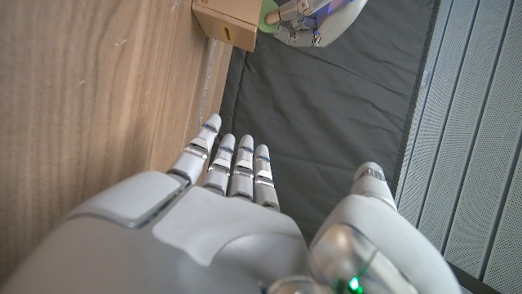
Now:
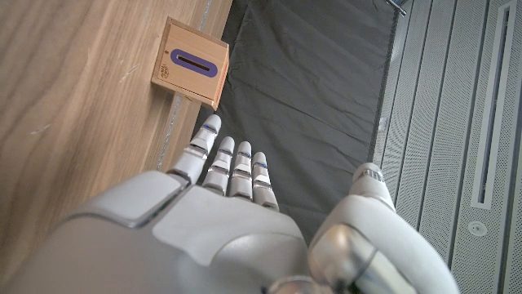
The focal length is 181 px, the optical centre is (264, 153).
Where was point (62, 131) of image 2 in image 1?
[134, 53]
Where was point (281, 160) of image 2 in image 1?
[312, 119]
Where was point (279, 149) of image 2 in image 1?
[310, 108]
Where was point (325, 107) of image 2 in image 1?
[360, 58]
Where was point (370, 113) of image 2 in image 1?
[413, 62]
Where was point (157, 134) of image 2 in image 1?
[198, 84]
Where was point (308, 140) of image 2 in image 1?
[341, 96]
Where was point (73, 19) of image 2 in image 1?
out of view
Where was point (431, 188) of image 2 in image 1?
[480, 147]
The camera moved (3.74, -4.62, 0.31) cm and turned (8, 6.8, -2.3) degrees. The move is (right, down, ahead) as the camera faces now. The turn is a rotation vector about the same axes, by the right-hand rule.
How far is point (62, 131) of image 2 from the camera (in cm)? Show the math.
Match in image 1: (134, 53)
Lens distortion: small, but non-square pixels can throw off triangulation
Estimated depth ~ 14.7 cm
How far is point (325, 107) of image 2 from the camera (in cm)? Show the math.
Match in image 1: (360, 58)
Lens distortion: small, but non-square pixels can throw off triangulation
Estimated depth ~ 85.8 cm
